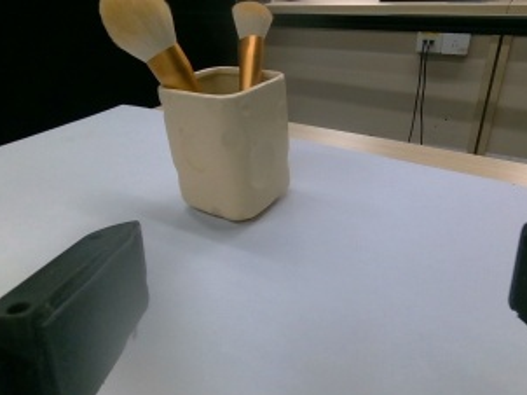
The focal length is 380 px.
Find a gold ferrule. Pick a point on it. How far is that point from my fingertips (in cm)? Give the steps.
Where the fingertips would meet: pixel (322, 238), depth ≈ 11.2 cm
Gold ferrule: pixel (168, 65), depth ≈ 27.8 cm
Forward = object depth - fingertip depth = 27.8 - 11.2 = 16.6 cm
Right of the fingertips ≈ -10.0 cm
Down from the fingertips ≈ -11.5 cm
Total distance = √(forward² + right² + down²) = √(16.6² + (-10.0)² + (-11.5)²) = 22.5 cm
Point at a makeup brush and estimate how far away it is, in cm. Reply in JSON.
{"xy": [136, 20], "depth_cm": 25.6}
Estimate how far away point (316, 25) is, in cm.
112.6
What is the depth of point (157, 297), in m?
0.255
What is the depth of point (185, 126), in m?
0.286
